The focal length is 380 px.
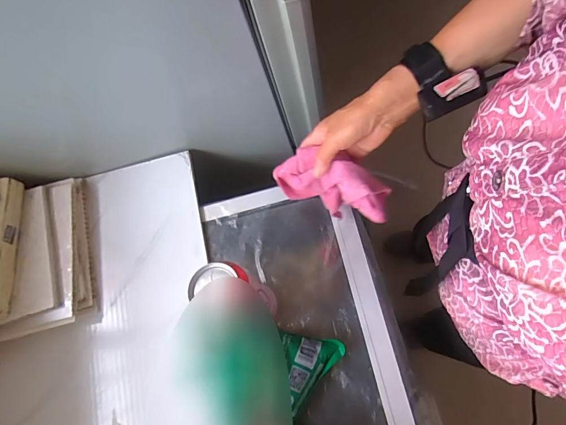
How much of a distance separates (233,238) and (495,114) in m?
0.415

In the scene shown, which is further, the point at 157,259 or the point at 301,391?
the point at 157,259

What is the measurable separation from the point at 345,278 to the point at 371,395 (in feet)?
0.519

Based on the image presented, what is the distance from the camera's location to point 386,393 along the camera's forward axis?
489 mm

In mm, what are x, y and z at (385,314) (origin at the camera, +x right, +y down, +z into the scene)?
(151, 149, 543)

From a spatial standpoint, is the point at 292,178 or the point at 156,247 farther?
the point at 156,247

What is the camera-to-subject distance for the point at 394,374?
0.498 metres

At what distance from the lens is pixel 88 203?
64.7 cm

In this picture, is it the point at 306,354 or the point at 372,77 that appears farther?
the point at 372,77

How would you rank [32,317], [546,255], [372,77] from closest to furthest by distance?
[546,255] → [32,317] → [372,77]

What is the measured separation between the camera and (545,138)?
23.0 centimetres

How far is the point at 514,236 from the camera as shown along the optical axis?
0.845 feet

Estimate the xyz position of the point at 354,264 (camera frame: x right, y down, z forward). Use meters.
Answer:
(0.106, 0.076, 0.549)

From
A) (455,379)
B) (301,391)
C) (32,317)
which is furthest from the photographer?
(455,379)

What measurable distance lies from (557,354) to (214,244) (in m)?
0.468

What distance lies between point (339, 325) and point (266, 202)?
216 millimetres

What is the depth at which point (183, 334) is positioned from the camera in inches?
20.90

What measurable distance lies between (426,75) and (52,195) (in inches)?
22.28

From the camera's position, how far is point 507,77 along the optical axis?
279 millimetres

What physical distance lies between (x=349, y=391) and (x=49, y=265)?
451mm

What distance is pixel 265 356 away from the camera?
497 millimetres

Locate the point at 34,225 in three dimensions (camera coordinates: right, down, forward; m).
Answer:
(-0.353, 0.020, 0.600)

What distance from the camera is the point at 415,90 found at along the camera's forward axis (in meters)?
0.407
